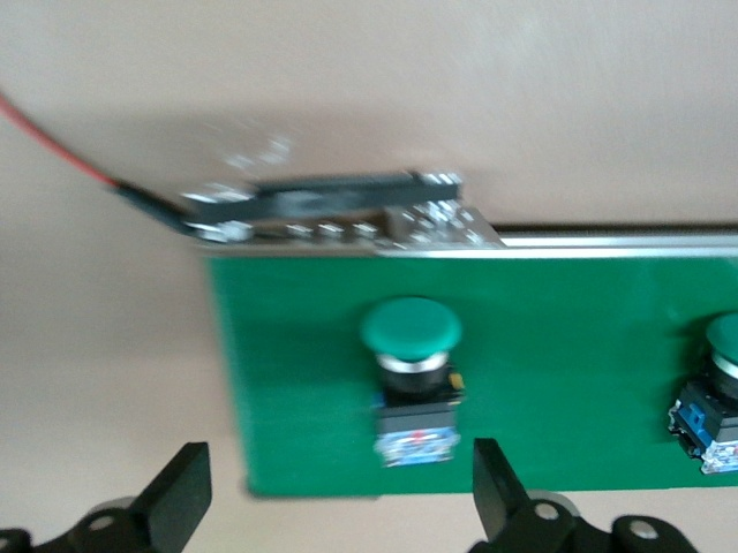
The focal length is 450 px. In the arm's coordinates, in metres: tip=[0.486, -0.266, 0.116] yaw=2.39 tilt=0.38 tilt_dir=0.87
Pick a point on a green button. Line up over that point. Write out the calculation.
Green button: pixel (408, 328)
Where the gripper would land: (348, 359)
Gap right in the image: about 0.028 m
Gap up in the image: about 0.023 m
Image right, in the arm's axes = (cos(yaw), sin(yaw)) = (cos(2.39), sin(2.39)) = (-0.731, 0.683)
Image up, in the arm's axes = (-sin(yaw), cos(yaw)) = (-0.683, -0.731)
Move = gap right * image right + gap up * image up = 0.028 * (-0.731, 0.683) + 0.023 * (-0.683, -0.731) = (-0.036, 0.002) m
New position = tip + move = (0.486, -0.266) + (-0.036, 0.002) = (0.450, -0.264) m
Length of the move = sqrt((-0.036)^2 + 0.002^2) = 0.036 m
Lined up to begin with (within 0.02 m)? 0.036 >= 0.02, so no
